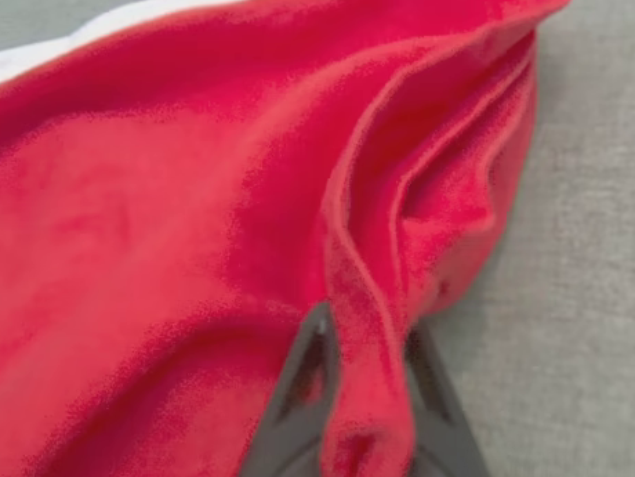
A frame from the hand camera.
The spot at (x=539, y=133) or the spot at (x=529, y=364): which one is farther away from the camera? The spot at (x=539, y=133).
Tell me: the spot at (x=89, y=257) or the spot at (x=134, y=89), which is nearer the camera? The spot at (x=89, y=257).
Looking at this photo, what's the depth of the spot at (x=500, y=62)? Around 14.0 centimeters.
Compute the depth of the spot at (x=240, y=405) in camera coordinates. Around 10.5 centimeters.
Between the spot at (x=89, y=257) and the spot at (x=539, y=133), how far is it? Around 9.7 centimeters.
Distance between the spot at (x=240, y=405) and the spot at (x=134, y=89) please Around 8.9 centimeters.
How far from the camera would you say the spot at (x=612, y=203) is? Around 12.4 centimeters.
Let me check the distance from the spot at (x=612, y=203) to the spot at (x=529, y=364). Around 3.9 centimeters.
